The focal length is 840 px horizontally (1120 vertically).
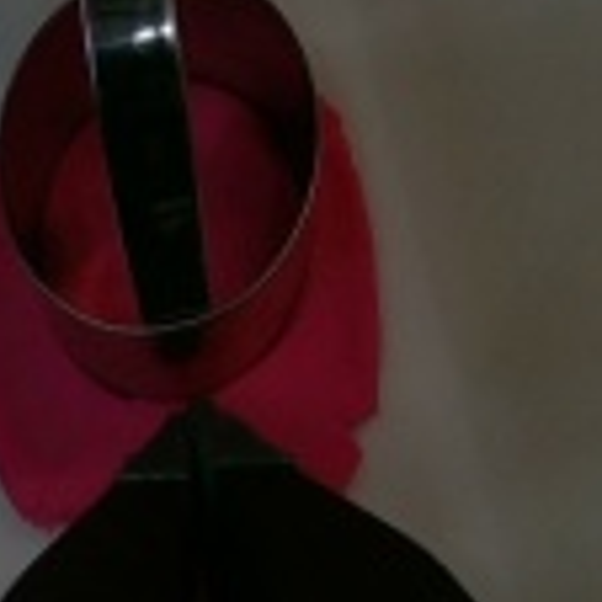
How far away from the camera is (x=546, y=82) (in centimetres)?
17.6

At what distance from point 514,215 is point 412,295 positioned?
2.3 cm

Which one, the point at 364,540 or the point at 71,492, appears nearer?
the point at 364,540

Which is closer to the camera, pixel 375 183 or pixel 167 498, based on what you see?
pixel 167 498

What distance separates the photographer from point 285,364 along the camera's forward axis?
0.491ft

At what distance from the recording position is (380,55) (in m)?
0.177

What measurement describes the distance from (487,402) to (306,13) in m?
0.071

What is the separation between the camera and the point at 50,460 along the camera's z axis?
14.1 centimetres

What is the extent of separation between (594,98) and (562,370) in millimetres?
44

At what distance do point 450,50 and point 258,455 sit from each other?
0.088 metres

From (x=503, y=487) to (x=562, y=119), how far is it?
58mm

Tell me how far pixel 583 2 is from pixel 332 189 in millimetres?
63

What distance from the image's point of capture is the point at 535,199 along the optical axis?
0.554ft

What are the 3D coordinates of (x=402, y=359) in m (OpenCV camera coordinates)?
(0.018, 0.008, 0.158)

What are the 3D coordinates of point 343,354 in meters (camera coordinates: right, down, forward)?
(0.007, 0.007, 0.153)

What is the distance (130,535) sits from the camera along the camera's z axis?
0.097 metres

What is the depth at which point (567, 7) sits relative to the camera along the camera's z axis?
18.1 centimetres

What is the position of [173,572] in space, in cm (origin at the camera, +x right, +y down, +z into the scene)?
(-1.4, 2.3, 9.1)

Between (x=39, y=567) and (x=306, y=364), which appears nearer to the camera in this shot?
(x=39, y=567)

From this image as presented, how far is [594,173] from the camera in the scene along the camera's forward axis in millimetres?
171

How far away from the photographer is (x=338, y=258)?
15.8 cm
